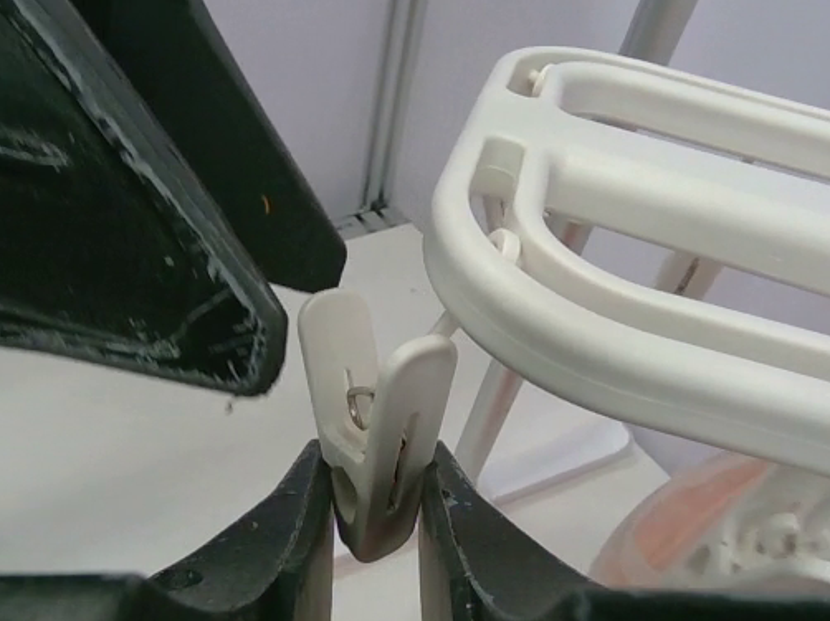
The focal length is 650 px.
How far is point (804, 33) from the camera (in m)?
0.400
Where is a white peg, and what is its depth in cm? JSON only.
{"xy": [377, 412], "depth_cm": 10.6}
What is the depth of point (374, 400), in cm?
10.7
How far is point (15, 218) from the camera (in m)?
0.078
